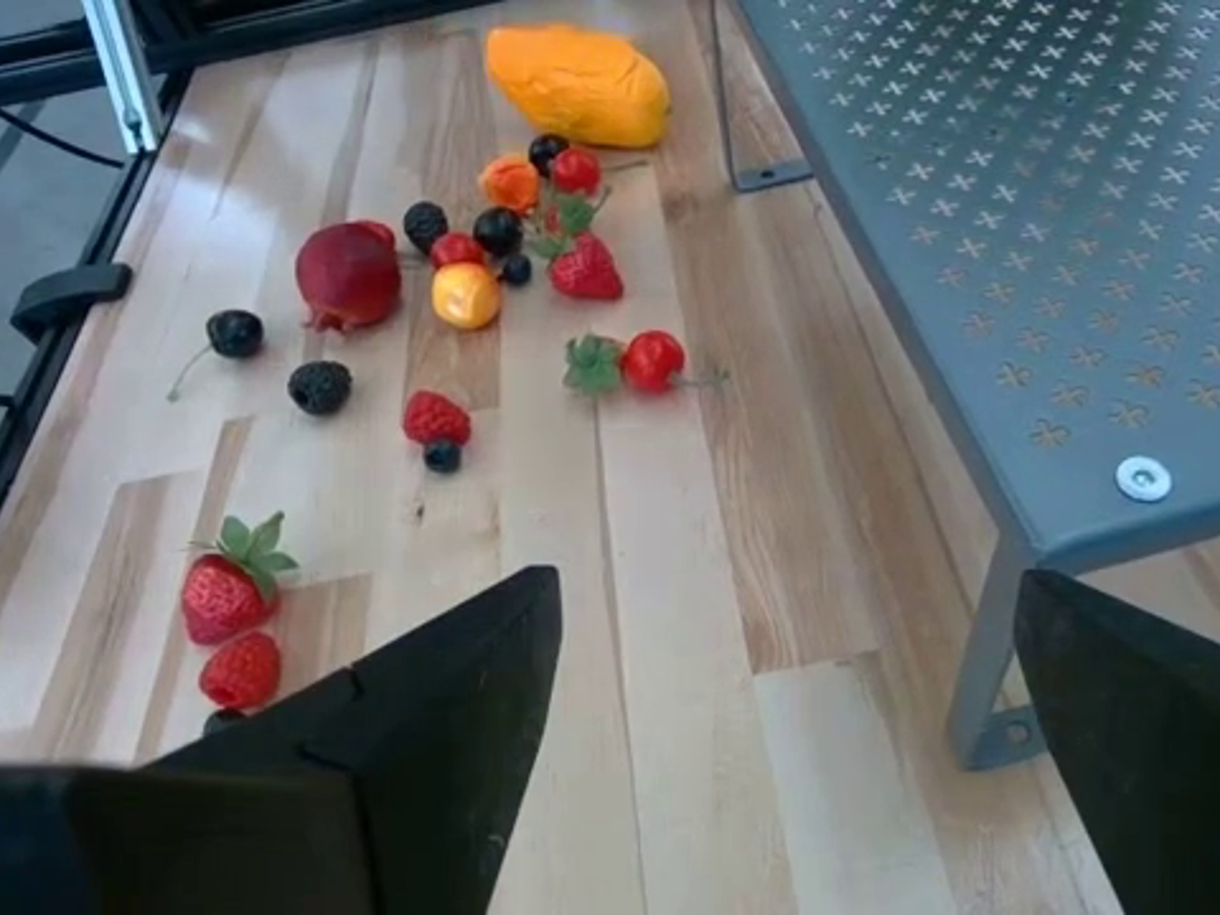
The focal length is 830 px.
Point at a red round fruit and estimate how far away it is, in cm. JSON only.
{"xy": [651, 359], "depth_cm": 34.7}
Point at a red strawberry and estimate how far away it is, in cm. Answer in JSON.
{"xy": [240, 677], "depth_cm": 28.5}
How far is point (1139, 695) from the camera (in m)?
0.080
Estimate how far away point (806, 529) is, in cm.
30.9
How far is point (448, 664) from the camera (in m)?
0.076
